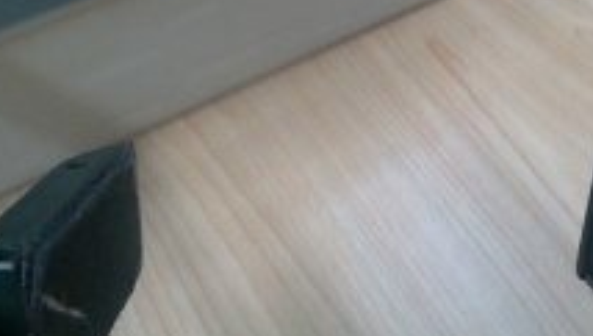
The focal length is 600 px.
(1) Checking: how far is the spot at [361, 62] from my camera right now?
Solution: Roughly 0.249 metres
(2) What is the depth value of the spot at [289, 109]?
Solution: Roughly 0.238 metres
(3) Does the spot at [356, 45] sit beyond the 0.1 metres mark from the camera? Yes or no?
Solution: Yes
